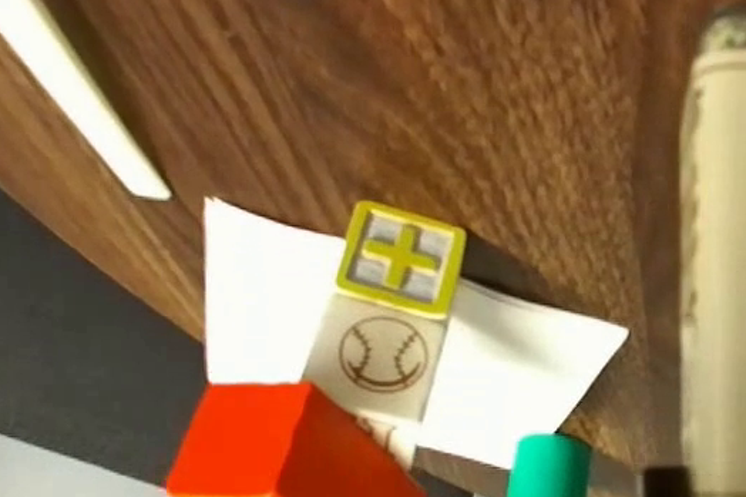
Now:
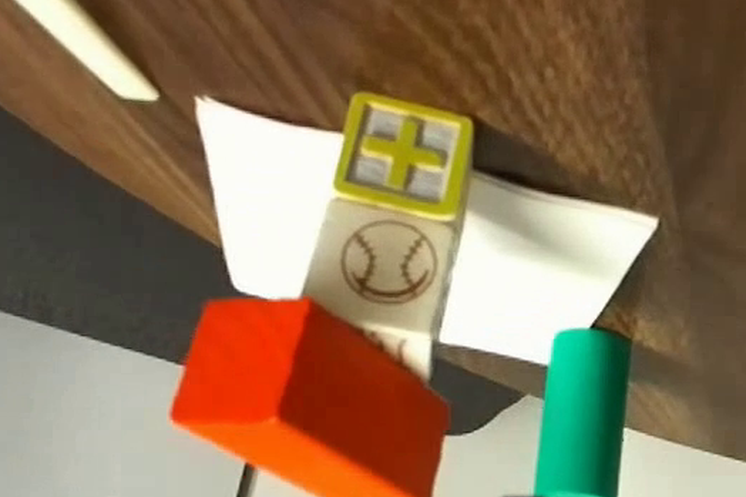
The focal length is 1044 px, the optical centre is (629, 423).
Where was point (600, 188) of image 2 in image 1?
[576, 299]
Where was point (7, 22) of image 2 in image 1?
[37, 120]
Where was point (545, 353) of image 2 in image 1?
[509, 458]
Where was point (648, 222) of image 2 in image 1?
[618, 333]
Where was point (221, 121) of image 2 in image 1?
[226, 221]
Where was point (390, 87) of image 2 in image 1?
[392, 197]
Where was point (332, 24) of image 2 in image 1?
[346, 138]
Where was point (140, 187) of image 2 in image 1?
[134, 280]
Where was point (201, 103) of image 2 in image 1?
[210, 203]
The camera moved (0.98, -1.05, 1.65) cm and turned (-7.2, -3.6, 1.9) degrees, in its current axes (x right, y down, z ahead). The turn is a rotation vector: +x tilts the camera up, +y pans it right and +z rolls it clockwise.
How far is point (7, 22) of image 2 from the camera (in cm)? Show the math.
In image 1: (37, 120)
Lens distortion: small
Corrected for the turn = (37, 120) rotated by (7.2, 3.6, -1.9) degrees = (85, 4)
Disparity in x = 85 - 7 = 78 px
Pixels from centre = 85 - 629 = -544 px
Depth = (focal length × move right - pixels from centre × move ahead) / disparity = (1044 × 0.98 - (-544) × 1.65) / 78 = (1023.12 - (-897.6)) / 78 = 1920.72 / 78 = 24.6 cm
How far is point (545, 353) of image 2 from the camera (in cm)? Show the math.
In image 1: (509, 458)
Lens distortion: small
Corrected for the turn = (509, 458) rotated by (7.2, 3.6, -1.9) degrees = (574, 330)
Disparity in x = 574 - 545 = 29 px
Pixels from centre = 574 - 629 = -55 px
Depth = (focal length × move right - pixels from centre × move ahead) / disparity = (1044 × 0.98 - (-55) × 1.65) / 29 = (1023.12 - (-90.75)) / 29 = 1113.87 / 29 = 38.4 cm
